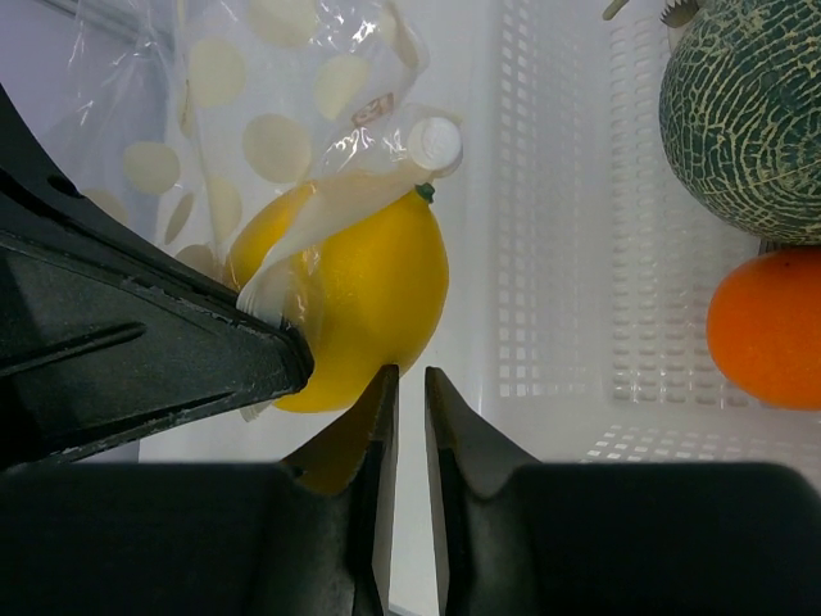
(1) If a left-to-right scan line sweeps across the photo, does it pass the gripper after or before the grey-green melon?
Solution: before
(2) If the robot's rightward approach in the camera view was meant to end in line with the grey-green melon, which error did it make, stopped short or overshot?
Solution: stopped short
